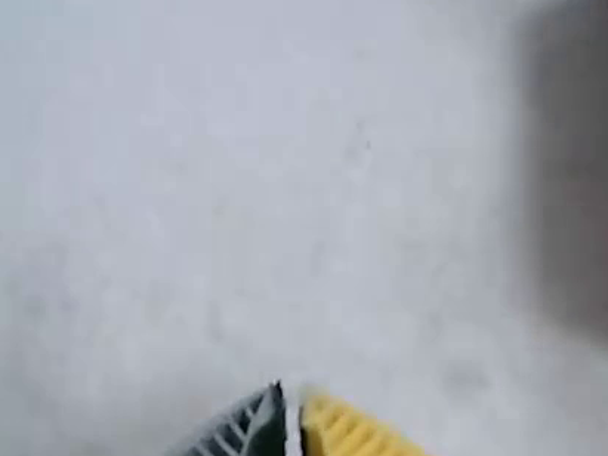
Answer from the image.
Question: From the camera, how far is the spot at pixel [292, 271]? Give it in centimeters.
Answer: Maybe 19.0 centimeters.

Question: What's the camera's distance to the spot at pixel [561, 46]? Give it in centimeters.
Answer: 21.7 centimeters or so.

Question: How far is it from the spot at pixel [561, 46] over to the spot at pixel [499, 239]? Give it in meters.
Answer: About 0.074 meters apart.

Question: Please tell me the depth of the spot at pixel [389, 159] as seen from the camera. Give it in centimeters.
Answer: 20.4 centimeters.

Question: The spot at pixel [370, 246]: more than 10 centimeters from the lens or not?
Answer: yes

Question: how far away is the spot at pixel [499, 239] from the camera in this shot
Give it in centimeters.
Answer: 18.6 centimeters or so.

